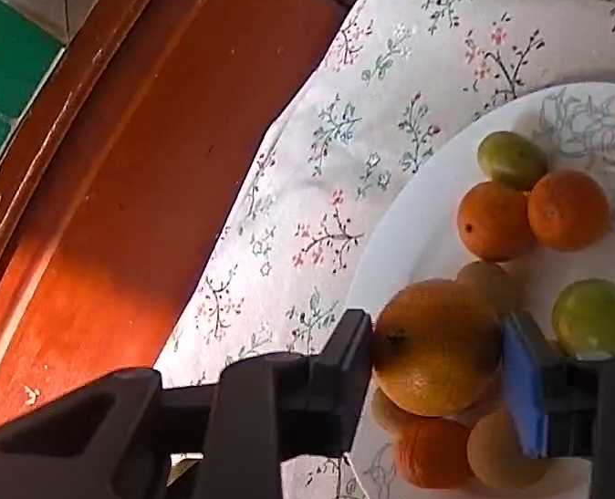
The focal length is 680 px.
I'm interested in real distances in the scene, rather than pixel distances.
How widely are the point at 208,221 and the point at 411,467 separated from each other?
0.952 ft

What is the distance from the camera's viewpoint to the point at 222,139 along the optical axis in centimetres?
47.8

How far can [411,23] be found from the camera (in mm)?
399

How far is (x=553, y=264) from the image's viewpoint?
0.851 feet

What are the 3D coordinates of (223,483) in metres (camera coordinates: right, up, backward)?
(-0.010, -0.025, -0.070)

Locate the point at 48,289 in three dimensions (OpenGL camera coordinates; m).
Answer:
(-0.183, -0.031, -0.457)

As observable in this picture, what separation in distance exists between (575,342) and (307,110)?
292mm

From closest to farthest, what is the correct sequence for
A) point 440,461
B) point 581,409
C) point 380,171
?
1. point 581,409
2. point 440,461
3. point 380,171

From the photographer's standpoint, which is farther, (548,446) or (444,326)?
(444,326)

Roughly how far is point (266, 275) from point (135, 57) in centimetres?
16.6

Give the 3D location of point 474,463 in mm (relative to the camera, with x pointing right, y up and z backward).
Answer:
(57, -78, -230)

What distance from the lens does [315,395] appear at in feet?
0.337

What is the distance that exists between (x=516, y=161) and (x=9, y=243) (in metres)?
0.334

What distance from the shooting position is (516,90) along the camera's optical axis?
1.025ft

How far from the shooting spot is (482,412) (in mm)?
253

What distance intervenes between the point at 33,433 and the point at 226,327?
1.204 ft

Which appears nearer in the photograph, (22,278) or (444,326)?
(444,326)

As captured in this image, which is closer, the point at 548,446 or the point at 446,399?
the point at 548,446

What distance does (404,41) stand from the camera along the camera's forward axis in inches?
15.84

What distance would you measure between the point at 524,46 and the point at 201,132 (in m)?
0.240

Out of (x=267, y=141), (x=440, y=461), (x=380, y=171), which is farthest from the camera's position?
(x=267, y=141)

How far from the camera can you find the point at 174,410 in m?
0.097

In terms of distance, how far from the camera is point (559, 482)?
22.2 centimetres
